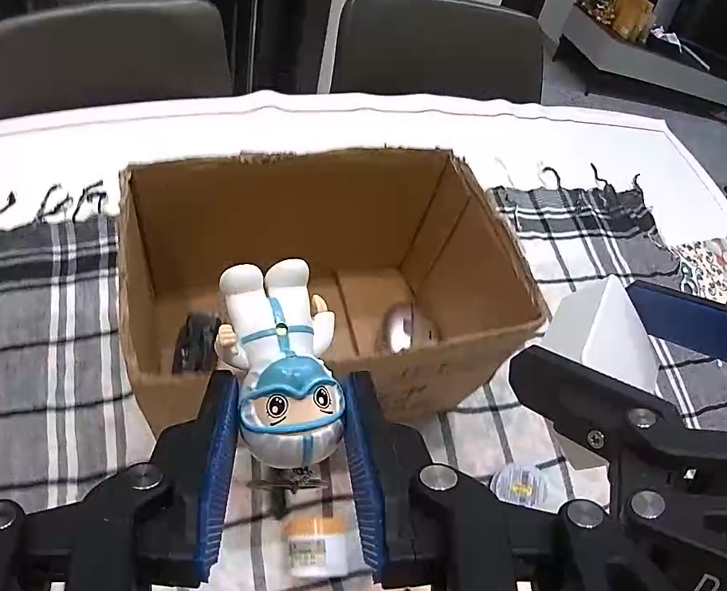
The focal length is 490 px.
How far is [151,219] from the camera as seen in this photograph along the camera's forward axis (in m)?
0.310

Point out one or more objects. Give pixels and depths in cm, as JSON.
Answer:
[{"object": "open cardboard box", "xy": [495, 232], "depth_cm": 31.7}, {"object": "small jar", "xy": [316, 547], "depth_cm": 28.3}]

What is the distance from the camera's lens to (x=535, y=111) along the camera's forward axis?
0.702 metres

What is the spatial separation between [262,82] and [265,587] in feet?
5.366

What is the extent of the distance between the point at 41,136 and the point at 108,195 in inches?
5.86

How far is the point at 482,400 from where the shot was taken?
409 mm

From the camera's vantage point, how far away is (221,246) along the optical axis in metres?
0.356

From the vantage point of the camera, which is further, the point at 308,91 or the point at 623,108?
the point at 623,108

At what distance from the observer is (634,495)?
0.258 feet

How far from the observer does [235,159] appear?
0.292 metres

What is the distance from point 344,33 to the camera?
60.7 centimetres

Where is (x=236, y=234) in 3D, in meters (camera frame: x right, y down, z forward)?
(-0.093, -0.045, 0.349)

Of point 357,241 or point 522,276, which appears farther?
point 357,241

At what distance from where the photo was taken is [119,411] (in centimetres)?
33.2

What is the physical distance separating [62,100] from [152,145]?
15.9 cm

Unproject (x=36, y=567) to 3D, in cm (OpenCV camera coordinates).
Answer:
(-5.3, 4.8, 6.0)

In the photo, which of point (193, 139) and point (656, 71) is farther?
point (656, 71)

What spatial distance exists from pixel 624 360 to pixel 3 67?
0.669 metres
